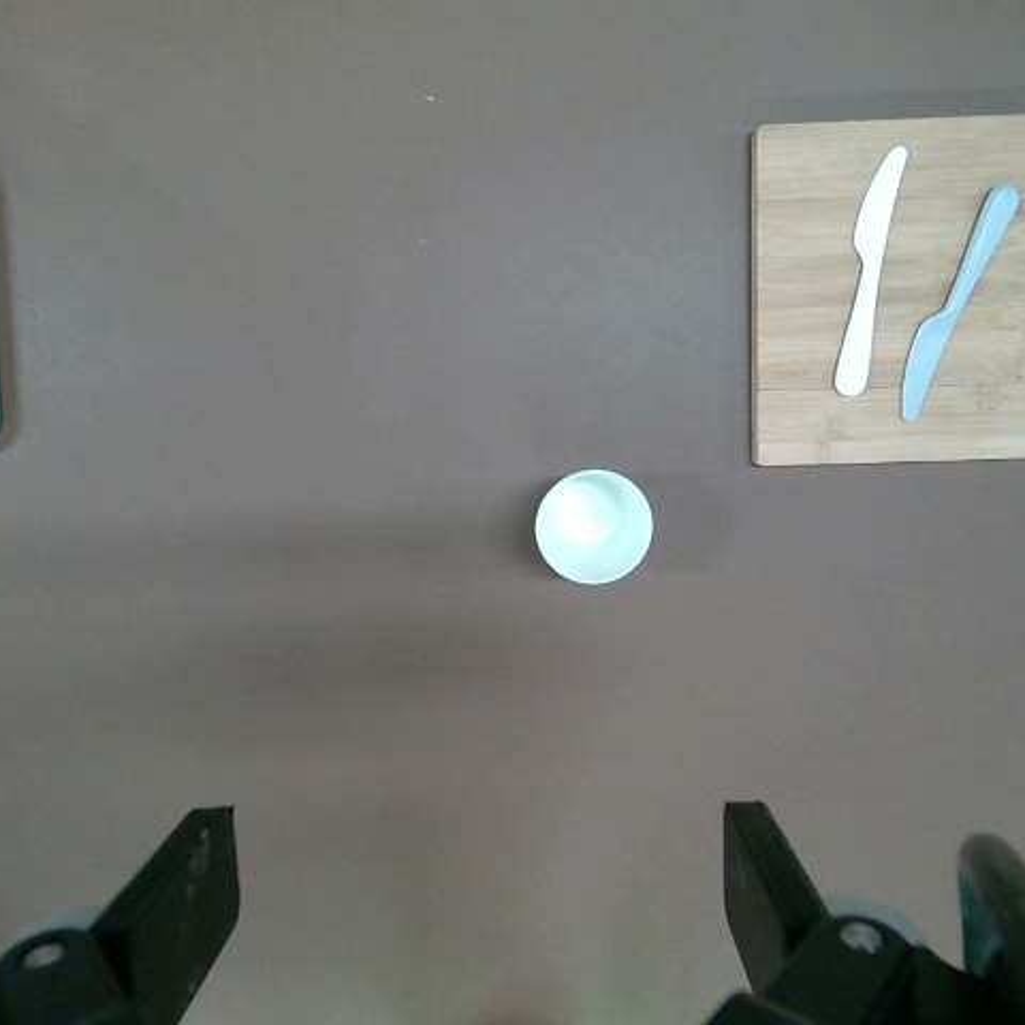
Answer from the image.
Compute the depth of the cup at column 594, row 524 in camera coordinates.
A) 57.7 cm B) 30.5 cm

A) 57.7 cm

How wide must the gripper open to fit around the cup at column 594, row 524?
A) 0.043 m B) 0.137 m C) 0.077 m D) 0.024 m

C) 0.077 m

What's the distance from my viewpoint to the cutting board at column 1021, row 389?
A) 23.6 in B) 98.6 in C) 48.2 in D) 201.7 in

A) 23.6 in

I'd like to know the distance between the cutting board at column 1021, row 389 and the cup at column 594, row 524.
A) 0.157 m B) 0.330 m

B) 0.330 m

